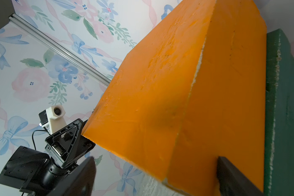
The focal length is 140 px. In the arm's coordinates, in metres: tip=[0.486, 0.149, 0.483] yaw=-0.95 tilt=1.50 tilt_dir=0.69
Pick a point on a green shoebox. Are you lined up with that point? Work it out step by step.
Green shoebox: pixel (282, 110)
Going straight down, the gripper lands at: (160, 164)
Error right in the image ~ 0.087 m
Error up in the image ~ 0.074 m
Image right, in the arm's axes = (cos(yaw), sin(yaw)) = (cos(-0.95), sin(-0.95)) = (0.582, -0.813)
Image up, in the arm's axes = (-sin(yaw), cos(yaw)) = (0.813, 0.582)
Move = error right * image right + error up * image up = 0.087 * (0.582, -0.813) + 0.074 * (0.813, 0.582) = (0.111, -0.028) m
Goal = tip + move = (0.486, 0.149) + (0.111, -0.028) = (0.597, 0.121) m
Length of the move = sqrt(0.111**2 + (-0.028)**2) = 0.114 m
Lined up (within 0.02 m)? 0.114 >= 0.02, so no
